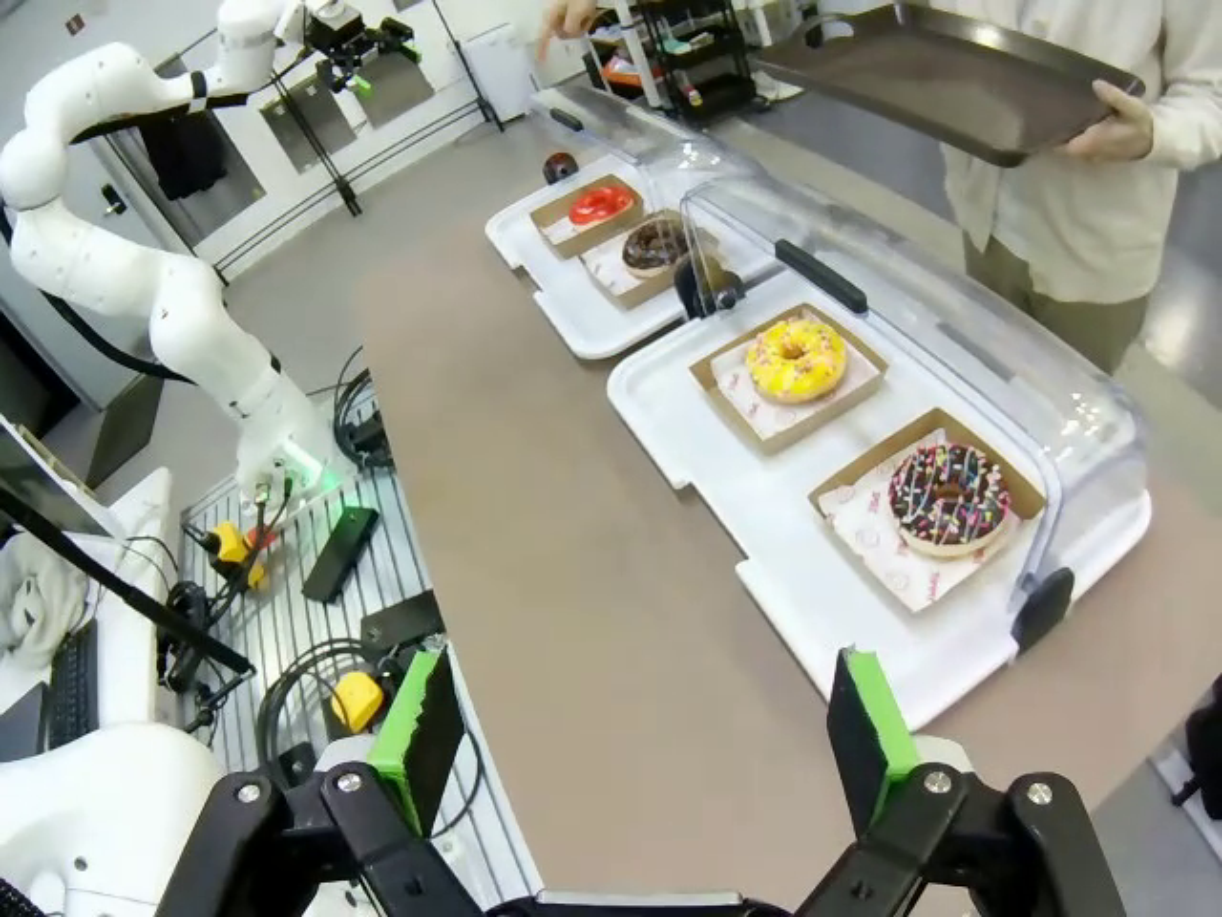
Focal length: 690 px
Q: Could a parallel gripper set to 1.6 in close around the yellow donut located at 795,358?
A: No.
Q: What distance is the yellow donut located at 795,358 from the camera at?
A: 64.3 cm.
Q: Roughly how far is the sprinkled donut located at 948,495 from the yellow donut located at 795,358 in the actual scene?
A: 22.4 cm.
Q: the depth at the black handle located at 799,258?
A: 43.9 cm.
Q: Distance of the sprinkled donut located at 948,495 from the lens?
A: 47.4 cm.
